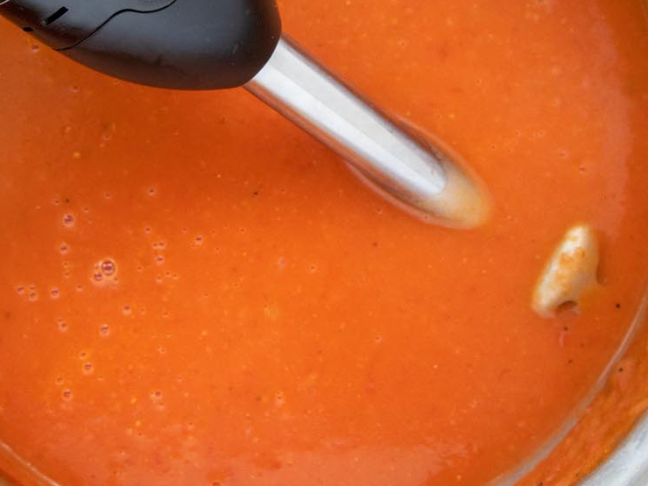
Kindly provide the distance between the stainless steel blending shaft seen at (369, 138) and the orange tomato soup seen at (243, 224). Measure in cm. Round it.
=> 5 centimetres.
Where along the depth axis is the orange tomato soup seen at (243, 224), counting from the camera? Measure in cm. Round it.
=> 45 centimetres.
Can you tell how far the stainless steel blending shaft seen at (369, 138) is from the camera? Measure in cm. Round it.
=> 43 centimetres.
